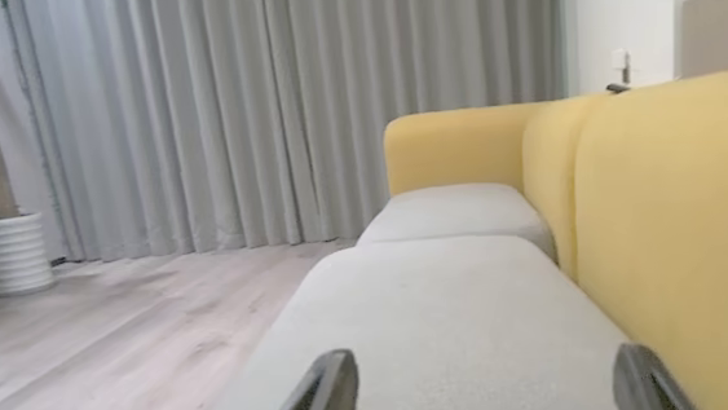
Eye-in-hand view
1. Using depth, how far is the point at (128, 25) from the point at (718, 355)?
12.5ft
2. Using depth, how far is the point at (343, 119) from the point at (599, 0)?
5.3ft
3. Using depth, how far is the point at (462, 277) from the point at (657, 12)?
3.7ft
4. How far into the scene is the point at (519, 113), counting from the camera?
9.2ft
